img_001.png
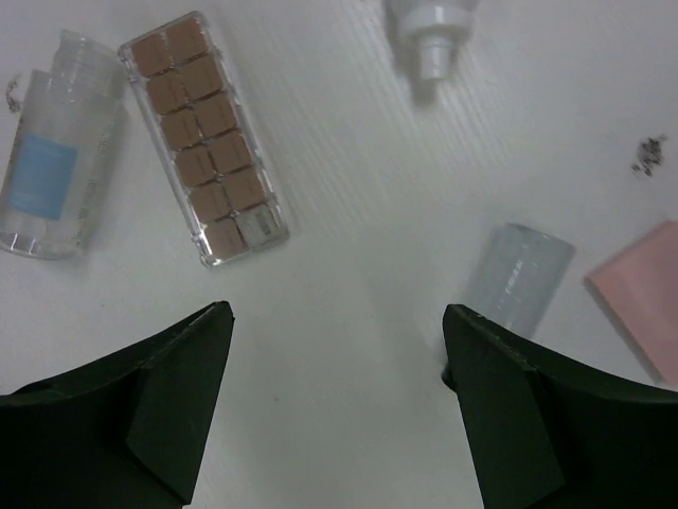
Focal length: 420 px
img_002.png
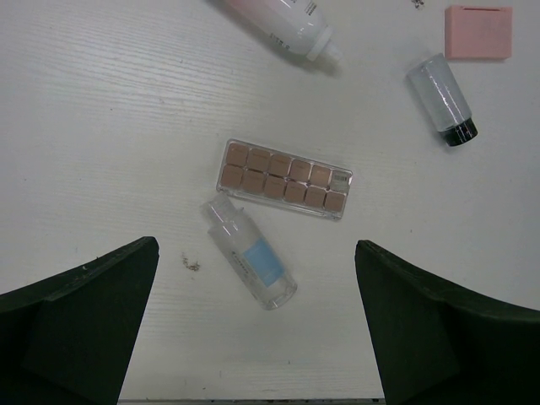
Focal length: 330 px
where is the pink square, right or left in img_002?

right

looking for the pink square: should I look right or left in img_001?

right

